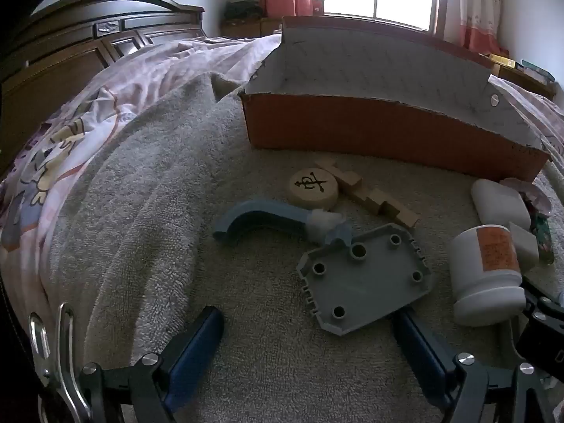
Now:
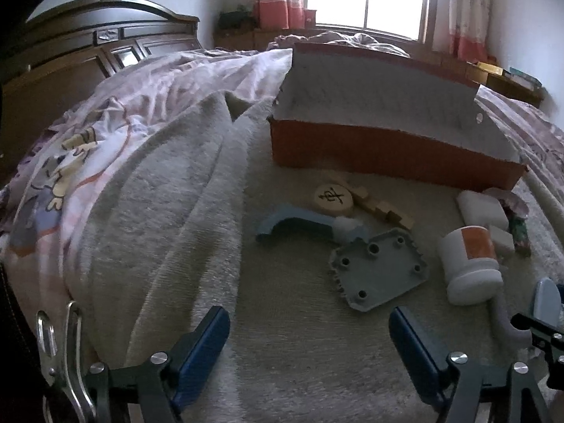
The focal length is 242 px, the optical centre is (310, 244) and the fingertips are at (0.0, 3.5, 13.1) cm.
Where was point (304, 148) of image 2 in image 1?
[283, 126]
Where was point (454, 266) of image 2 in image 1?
[465, 278]
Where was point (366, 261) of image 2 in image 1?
[348, 267]
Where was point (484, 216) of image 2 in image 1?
[503, 211]
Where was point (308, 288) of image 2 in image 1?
[273, 300]
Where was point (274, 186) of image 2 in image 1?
[248, 172]
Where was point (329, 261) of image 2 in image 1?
[298, 267]
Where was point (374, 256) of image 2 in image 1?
[360, 261]
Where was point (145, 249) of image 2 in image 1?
[101, 247]
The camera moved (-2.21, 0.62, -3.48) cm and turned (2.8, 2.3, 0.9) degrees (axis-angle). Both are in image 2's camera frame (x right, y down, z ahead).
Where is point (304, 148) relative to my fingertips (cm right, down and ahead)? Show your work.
Same point in image 1: (283, 126)
Lens distortion: small
With the camera's turn undone = (283, 126) rotated by (-2.8, -2.3, -0.9) degrees = (272, 140)
Shift in x = 272 - 304 = -32 px
Pixels from centre = 272 - 310 = -38 px
Depth = (focal length × move right - pixels from centre × move ahead) / shift = (242 × (-2.21) - (-38) × (-3.48)) / (-32) = (-534.82 - 132.24) / (-32) = -667.06 / (-32) = 20.8 cm
Right of the camera ≈ -0.5 cm
Down from the camera ≈ -8.7 cm
From the fingertips = (right, down, depth) - fingertips = (-0.5, -8.7, 20.8) - (0.0, 3.5, 13.1) = (-0.5, -12.2, 7.7) cm
Between the fingers? no
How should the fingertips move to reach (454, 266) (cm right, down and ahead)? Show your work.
Same point in image 1: (465, 278)
Lens distortion: large, but it has little effect on this depth
With the camera's turn undone = (465, 278) rotated by (-2.8, -2.3, -0.9) degrees = (453, 287)
Shift in y = 287 - 266 = 21 px
Pixels from centre = 287 - 244 = 43 px
Depth = (focal length × move down - pixels from centre × move ahead) / shift = (242 × 0.62 - 43 × (-3.48)) / 21 = (150.04 - (-149.64)) / 21 = 299.68 / 21 = 14.3 cm
Right of the camera ≈ 9.8 cm
Down from the camera ≈ 1.5 cm
From the fingertips = (right, down, depth) - fingertips = (9.8, 1.5, 14.3) - (0.0, 3.5, 13.1) = (9.8, -2.0, 1.2) cm
Between the fingers? no
